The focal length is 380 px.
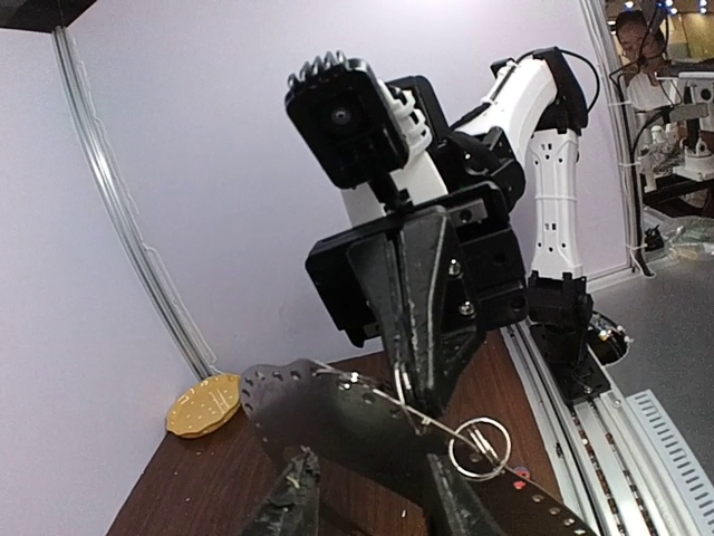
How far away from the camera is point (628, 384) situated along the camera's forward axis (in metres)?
0.413

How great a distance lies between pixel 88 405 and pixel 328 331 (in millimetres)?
509

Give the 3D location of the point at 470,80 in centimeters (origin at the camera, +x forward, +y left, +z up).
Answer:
(56.1, -17.3, 33.5)

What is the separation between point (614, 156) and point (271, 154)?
0.641m

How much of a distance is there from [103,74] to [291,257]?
0.600 meters

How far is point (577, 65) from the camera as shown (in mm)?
518

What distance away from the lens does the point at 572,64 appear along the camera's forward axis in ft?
1.701

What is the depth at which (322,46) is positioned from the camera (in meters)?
0.561

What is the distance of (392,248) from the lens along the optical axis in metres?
0.153

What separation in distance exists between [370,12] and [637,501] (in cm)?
77.9

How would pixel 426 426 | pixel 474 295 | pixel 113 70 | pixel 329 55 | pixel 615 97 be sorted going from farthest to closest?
1. pixel 113 70
2. pixel 615 97
3. pixel 474 295
4. pixel 329 55
5. pixel 426 426

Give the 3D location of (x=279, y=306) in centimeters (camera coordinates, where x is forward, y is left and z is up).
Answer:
(77.2, 18.6, -5.8)

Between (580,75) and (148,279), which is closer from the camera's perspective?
(580,75)

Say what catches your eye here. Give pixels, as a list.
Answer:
- dark perforated keyring [335, 408]

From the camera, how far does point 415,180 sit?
17.5cm

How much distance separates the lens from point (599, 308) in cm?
57.8

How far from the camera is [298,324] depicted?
2.573 ft

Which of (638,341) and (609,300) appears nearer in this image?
(638,341)
